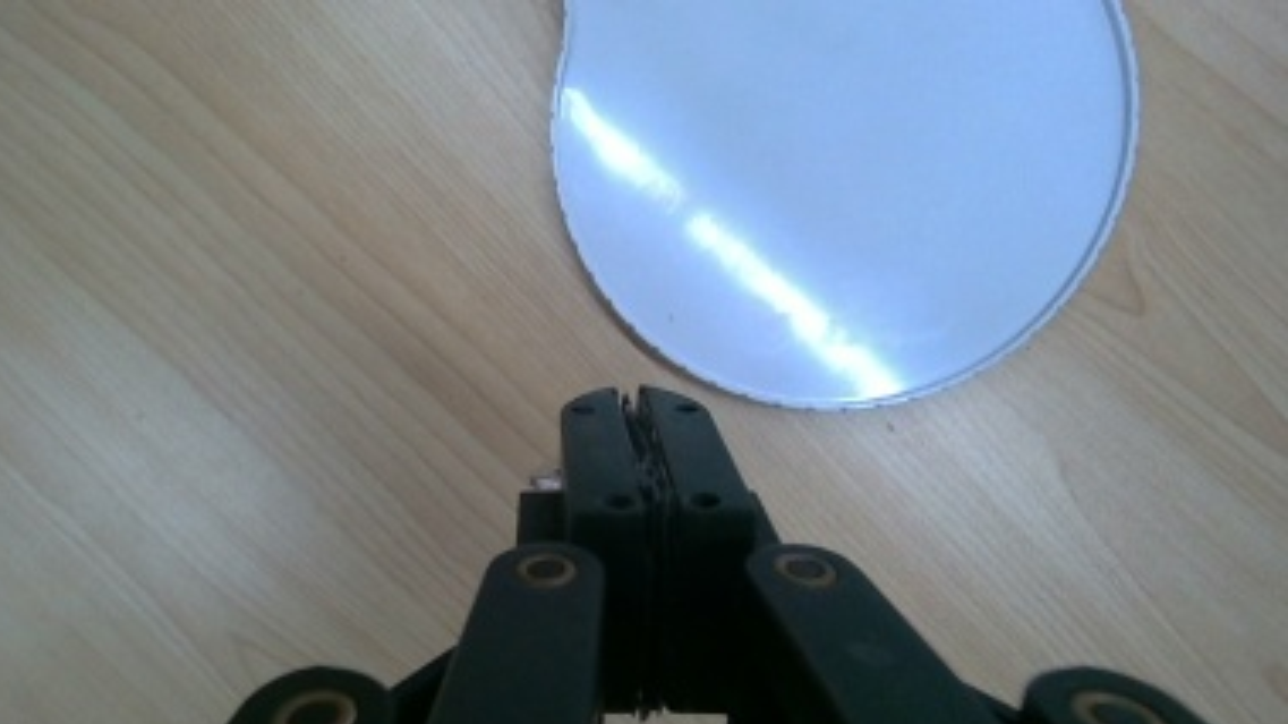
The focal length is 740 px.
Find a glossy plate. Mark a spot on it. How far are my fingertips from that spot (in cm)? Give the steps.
Where the fingertips would meet: at (624, 450), depth ≈ 11.2 cm
Glossy plate: at (844, 164), depth ≈ 22.0 cm
Ahead = object depth - fingertip depth = 22.0 - 11.2 = 10.8 cm
Right of the fingertips ≈ 7.4 cm
Down from the fingertips ≈ -7.9 cm
Total distance = √(ahead² + right² + down²) = √(10.8² + 7.4² + (-7.9)²) = 15.3 cm
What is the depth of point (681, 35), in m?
0.221
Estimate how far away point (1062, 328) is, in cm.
22.9
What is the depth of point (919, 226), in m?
0.219
